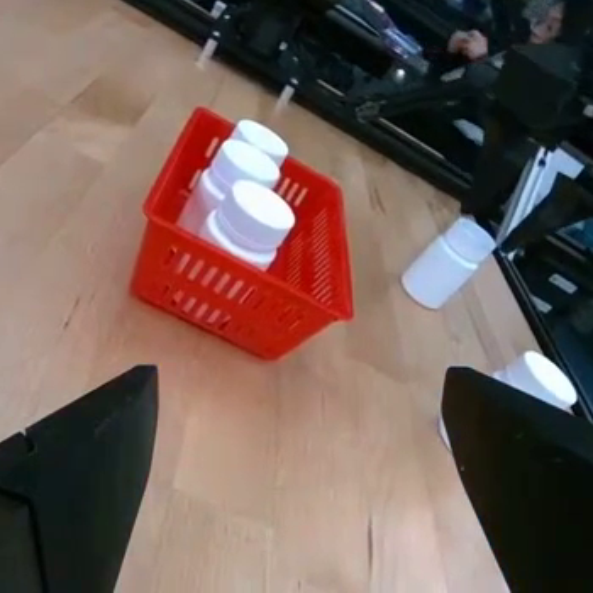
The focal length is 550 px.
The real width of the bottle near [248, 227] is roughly 36 millimetres.
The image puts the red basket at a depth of 285 millimetres.
